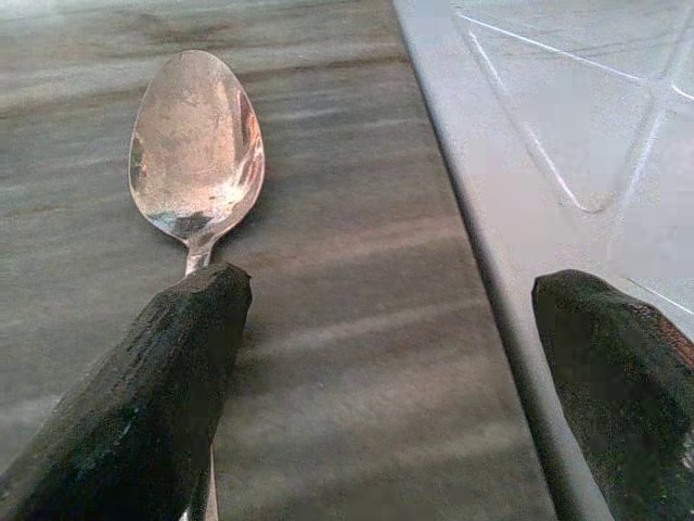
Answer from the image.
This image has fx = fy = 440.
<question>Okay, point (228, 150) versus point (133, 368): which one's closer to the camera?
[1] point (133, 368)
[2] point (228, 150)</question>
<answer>[1]</answer>
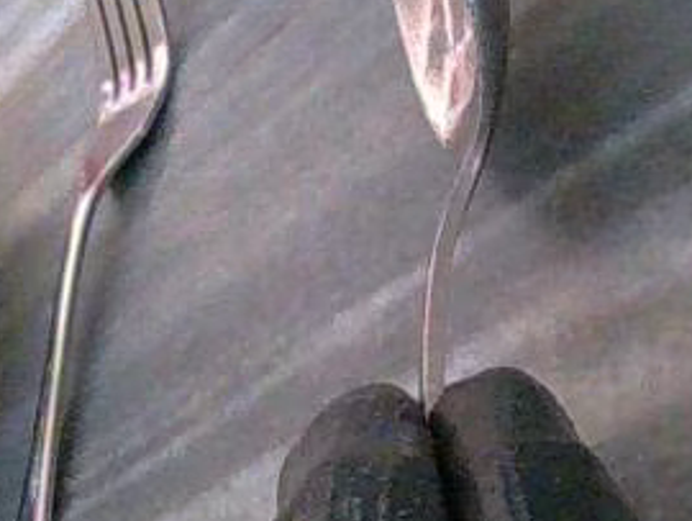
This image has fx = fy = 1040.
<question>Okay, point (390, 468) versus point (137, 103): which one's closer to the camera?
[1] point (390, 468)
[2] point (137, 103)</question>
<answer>[1]</answer>
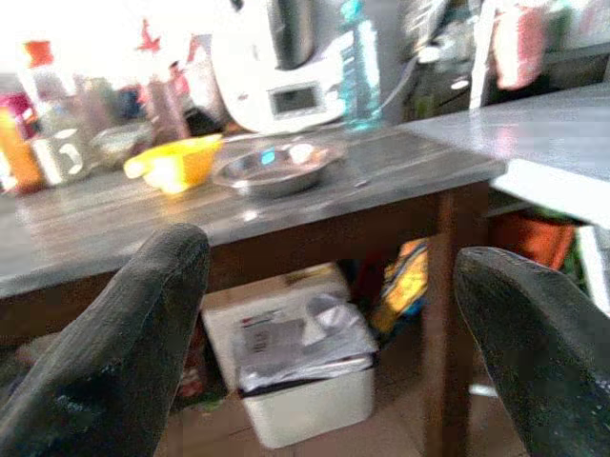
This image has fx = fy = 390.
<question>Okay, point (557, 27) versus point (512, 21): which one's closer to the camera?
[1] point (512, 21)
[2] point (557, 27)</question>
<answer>[1]</answer>
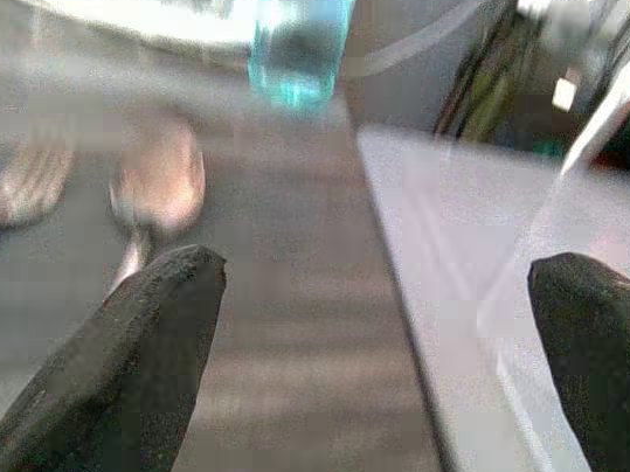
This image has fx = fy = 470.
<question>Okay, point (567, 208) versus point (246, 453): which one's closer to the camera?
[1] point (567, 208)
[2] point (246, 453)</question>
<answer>[2]</answer>
